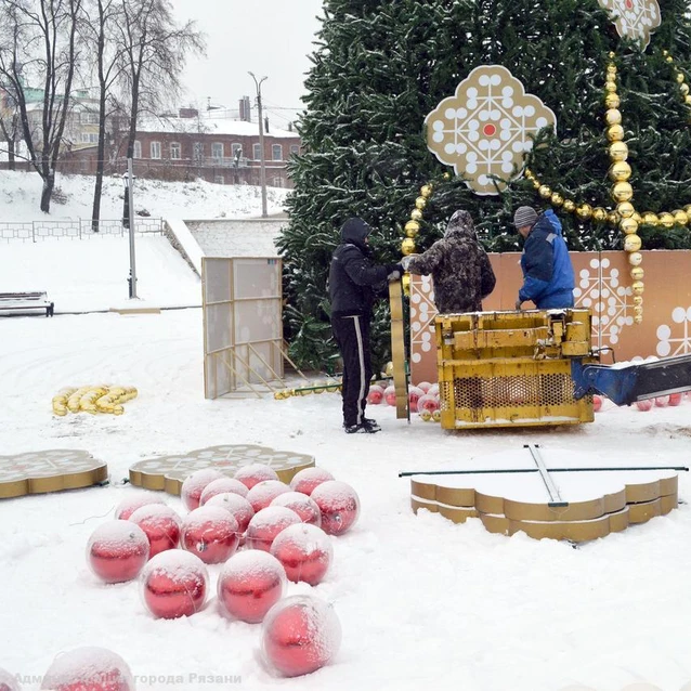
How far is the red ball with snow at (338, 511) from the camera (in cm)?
530.9
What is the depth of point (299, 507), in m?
5.148
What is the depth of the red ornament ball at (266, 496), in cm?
546.9
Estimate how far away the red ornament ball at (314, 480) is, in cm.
581.2
